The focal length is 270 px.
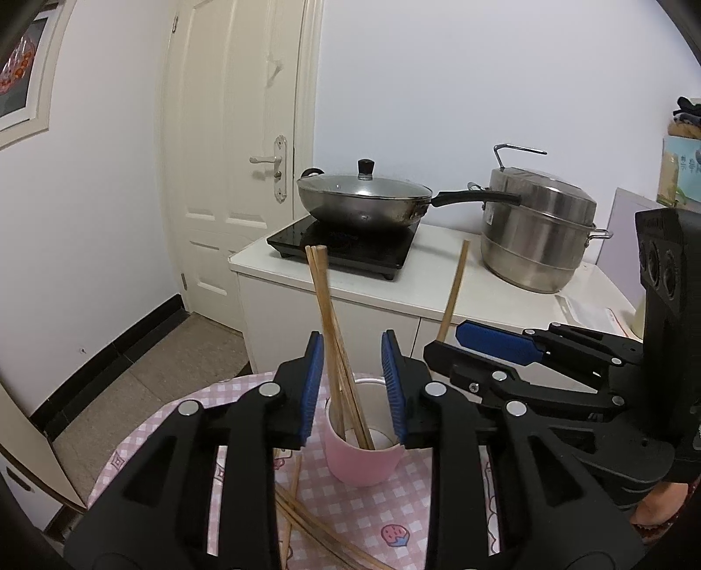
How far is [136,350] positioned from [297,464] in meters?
1.508

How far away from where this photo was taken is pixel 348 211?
0.524 metres

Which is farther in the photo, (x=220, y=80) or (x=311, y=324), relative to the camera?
(x=220, y=80)

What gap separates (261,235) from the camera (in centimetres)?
110.3

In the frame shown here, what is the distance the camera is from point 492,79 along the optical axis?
58.7 cm

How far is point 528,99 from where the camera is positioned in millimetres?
572

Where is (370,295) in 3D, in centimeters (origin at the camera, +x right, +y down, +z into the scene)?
(3.1, 4.3, 45.7)

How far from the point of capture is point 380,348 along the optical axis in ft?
1.618

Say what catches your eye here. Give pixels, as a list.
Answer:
- checked tablecloth (381,518)

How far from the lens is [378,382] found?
244mm

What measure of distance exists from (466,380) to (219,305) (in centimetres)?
154.1

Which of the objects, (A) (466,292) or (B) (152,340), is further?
(B) (152,340)

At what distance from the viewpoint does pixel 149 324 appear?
50.68 inches

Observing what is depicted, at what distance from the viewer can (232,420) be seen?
0.204ft

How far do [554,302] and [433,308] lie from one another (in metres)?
0.300

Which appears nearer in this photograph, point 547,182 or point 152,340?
point 547,182

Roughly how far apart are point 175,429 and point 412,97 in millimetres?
892

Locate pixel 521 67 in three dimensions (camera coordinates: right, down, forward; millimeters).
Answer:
(520, -624, 530)
